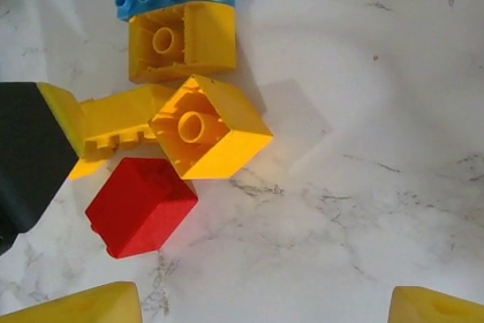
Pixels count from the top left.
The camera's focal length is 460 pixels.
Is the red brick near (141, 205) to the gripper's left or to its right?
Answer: Left.
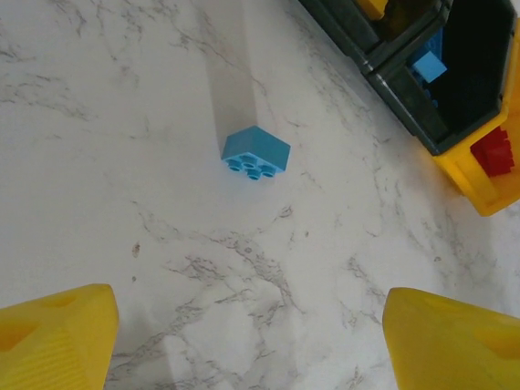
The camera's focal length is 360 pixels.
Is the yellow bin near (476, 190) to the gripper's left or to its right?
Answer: Right.
